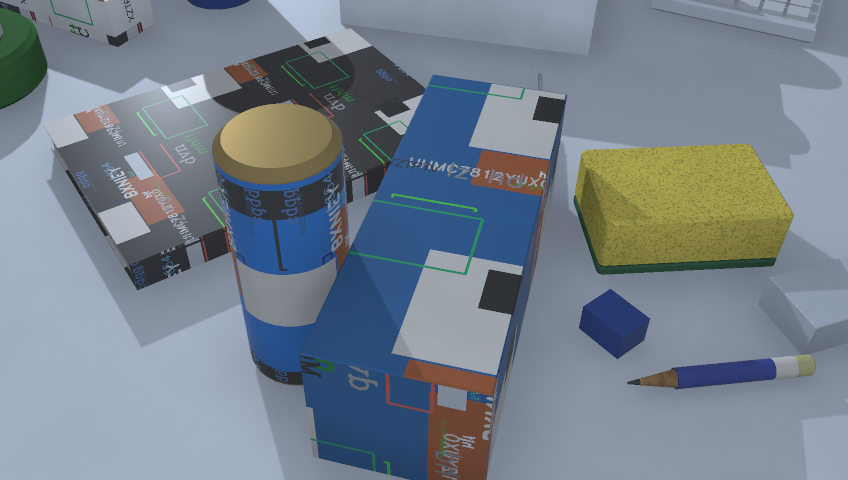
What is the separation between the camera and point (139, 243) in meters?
0.46

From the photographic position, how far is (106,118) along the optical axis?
551 millimetres

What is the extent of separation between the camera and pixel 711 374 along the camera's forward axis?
0.41 m

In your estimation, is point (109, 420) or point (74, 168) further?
point (74, 168)

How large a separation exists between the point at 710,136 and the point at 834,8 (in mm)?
242

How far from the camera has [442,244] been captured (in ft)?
1.26

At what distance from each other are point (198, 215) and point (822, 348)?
344mm

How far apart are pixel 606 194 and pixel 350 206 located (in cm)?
15.4

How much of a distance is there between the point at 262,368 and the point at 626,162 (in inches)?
9.28

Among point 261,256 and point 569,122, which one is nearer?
point 261,256

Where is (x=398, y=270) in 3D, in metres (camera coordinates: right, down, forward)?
(-0.011, 0.013, 0.372)

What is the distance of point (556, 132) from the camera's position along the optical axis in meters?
0.45

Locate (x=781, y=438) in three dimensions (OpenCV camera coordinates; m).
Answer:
(0.168, 0.093, 0.397)

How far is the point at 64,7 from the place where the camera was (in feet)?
2.15

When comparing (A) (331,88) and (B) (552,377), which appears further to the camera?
(A) (331,88)

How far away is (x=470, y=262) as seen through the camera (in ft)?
1.23

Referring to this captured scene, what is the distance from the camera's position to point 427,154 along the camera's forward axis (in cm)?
43.5
